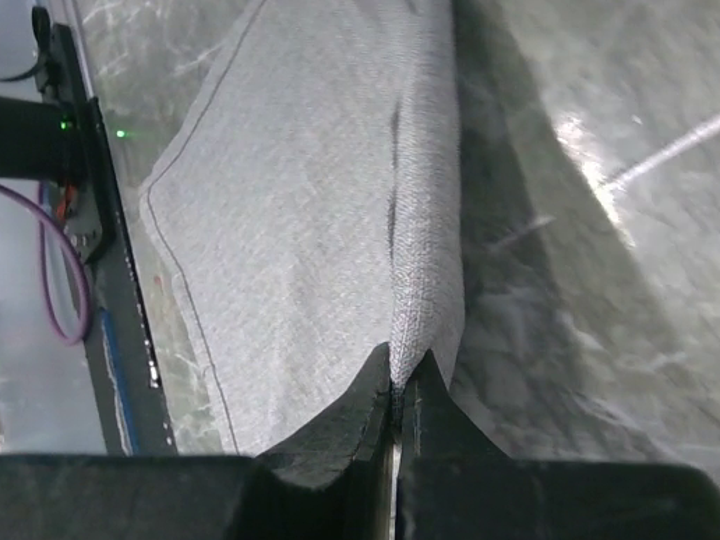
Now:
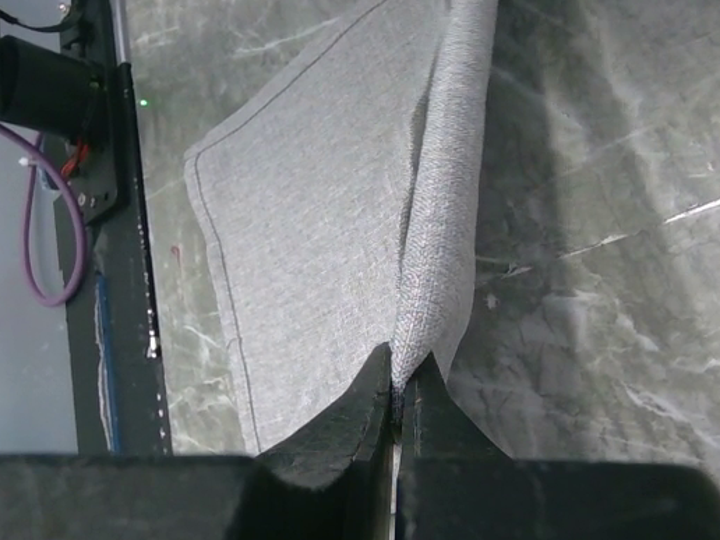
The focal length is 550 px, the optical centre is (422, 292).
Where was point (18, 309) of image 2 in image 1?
[51, 348]
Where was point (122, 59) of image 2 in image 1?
[90, 94]
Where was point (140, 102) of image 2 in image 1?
[115, 134]
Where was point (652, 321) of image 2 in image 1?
[591, 315]
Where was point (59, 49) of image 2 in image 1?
[35, 94]
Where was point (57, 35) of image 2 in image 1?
[32, 80]
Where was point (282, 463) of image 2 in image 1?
on the gripper
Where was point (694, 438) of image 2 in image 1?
[651, 449]
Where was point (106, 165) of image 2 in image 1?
[90, 203]
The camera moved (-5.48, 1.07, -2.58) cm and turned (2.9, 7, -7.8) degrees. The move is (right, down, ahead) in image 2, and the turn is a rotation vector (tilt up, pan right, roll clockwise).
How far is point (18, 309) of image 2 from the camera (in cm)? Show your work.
In image 1: (51, 348)
Lens distortion: small
Without the rotation = (51, 348) rotated by (-2.9, -7, 7.8) degrees = (-65, 322)
Parallax in x = -65 − 18 = -83 px
Pixels from centre = -65 − 422 = -487 px
Depth = (focal length × move right − pixels from centre × move ahead) / parallax = (550 × (-5.48) − (-487) × (-2.58)) / (-83) = (-3014 − 1256.46) / (-83) = -4270.46 / (-83) = 51.5 cm
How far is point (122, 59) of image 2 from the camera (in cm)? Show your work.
In image 1: (90, 94)
Lens distortion: small
Without the rotation = (90, 94) rotated by (-2.9, -7, 7.8) degrees = (30, 60)
Parallax in x = 30 − 122 = -92 px
Pixels from centre = 30 − 422 = -392 px
Depth = (focal length × move right − pixels from centre × move ahead) / parallax = (550 × (-5.48) − (-392) × (-2.58)) / (-92) = (-3014 − 1011.36) / (-92) = -4025.36 / (-92) = 43.8 cm
